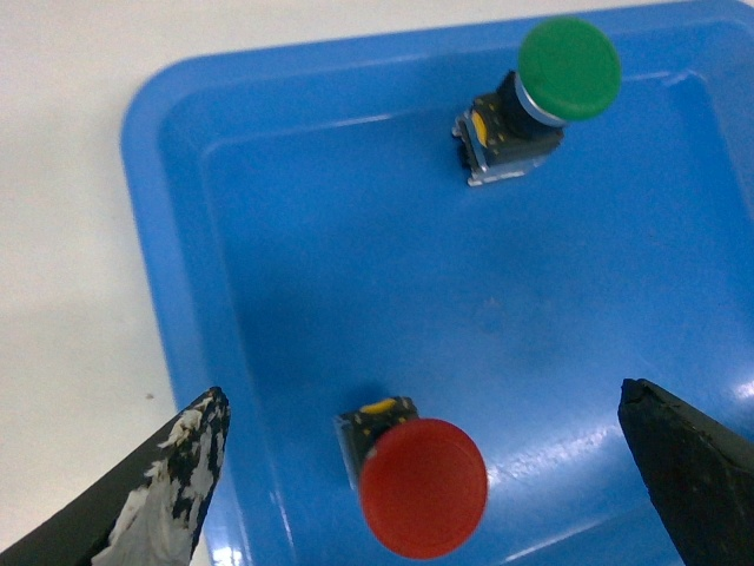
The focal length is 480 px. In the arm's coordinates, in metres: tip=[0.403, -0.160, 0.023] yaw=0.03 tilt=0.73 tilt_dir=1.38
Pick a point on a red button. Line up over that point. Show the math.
Red button: at (423, 486)
Spot straight below the gripper: (361, 390)
Error right in the image ≈ 0.008 m
Error up in the image ≈ -0.025 m
Image right, in the arm's axes = (cos(yaw), sin(yaw)) = (cos(0.03), sin(0.03)) = (1.000, 0.030)
Image up, in the arm's axes = (-sin(yaw), cos(yaw)) = (-0.030, 1.000)
Move = error right * image right + error up * image up = 0.008 * (1.000, 0.030) + (-0.025) * (-0.030, 1.000) = (0.009, -0.025) m
Goal = tip + move = (0.403, -0.160) + (0.009, -0.025) = (0.412, -0.185) m
Distance to move = sqrt(0.009^2 + (-0.025)^2) = 0.027 m
Lined up to begin with (within 0.02 m)? 0.027 >= 0.02, so no
